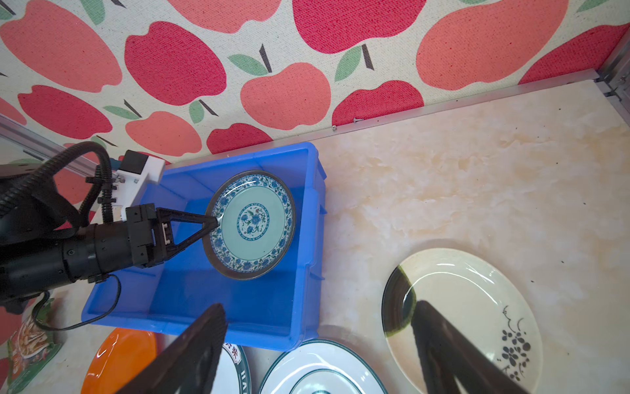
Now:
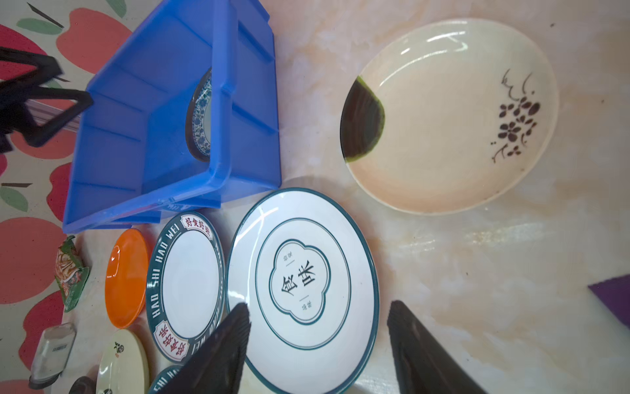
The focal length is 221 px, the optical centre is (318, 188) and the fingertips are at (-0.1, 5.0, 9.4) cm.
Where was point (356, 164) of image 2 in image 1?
[392, 339]
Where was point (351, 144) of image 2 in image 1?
[390, 320]
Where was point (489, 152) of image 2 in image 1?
[496, 366]
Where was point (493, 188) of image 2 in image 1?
out of view
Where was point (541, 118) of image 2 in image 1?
[532, 358]
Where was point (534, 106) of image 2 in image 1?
[526, 344]
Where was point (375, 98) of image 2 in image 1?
[410, 286]
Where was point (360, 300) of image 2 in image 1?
out of view
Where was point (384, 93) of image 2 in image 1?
[419, 285]
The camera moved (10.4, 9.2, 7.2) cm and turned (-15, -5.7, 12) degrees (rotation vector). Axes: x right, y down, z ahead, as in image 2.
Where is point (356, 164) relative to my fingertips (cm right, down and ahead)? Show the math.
In image 1: (392, 339)
Lens distortion: small, but non-square pixels can throw off triangulation
Depth by eye ~ 20.5 cm
Right of the camera = (x - centre x) * depth / focal length = (356 - 318) * 20.5 / 221 = 3.5 cm
Down from the camera = (y - centre y) * depth / focal length = (164 - 188) * 20.5 / 221 = -2.2 cm
Offset = (right, down, depth) - fingertips = (3.5, -2.2, 20.5) - (-0.1, 5.0, 9.4) = (3.6, -7.2, 11.1) cm
Between the fingers? no
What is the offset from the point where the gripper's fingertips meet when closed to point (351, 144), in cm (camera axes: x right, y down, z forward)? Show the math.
In image 1: (390, 320)
Lens distortion: small, but non-square pixels can throw off triangulation
Depth by eye ~ 21.0 cm
Right of the camera ~ 3.2 cm
Down from the camera ~ -3.9 cm
Offset = (right, down, depth) - fingertips = (3.2, -3.9, 21.0) - (-0.1, 5.0, 9.4) = (3.3, -8.9, 11.6) cm
Between the fingers? no
